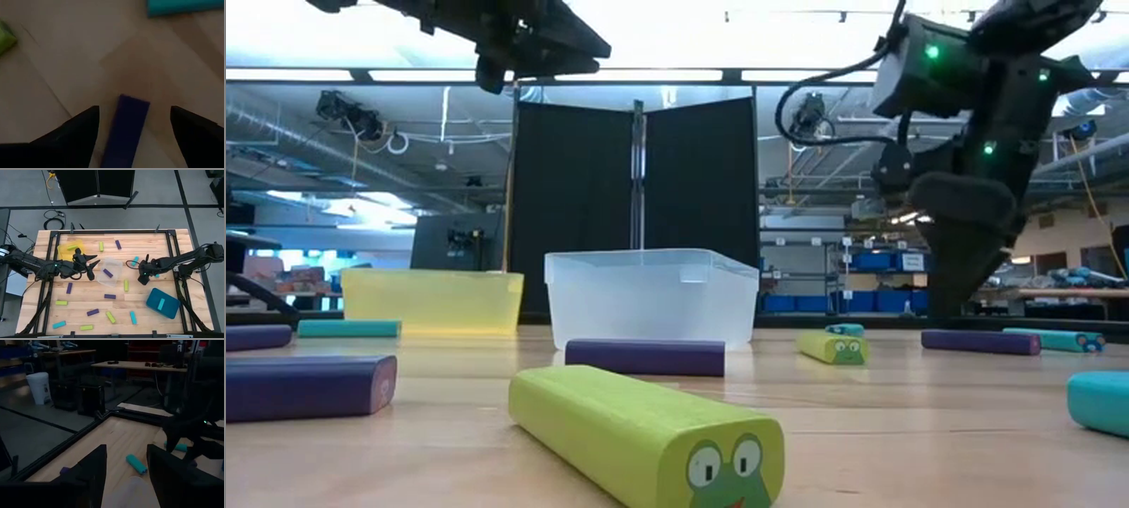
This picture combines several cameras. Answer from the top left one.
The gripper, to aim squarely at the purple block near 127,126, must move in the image down.
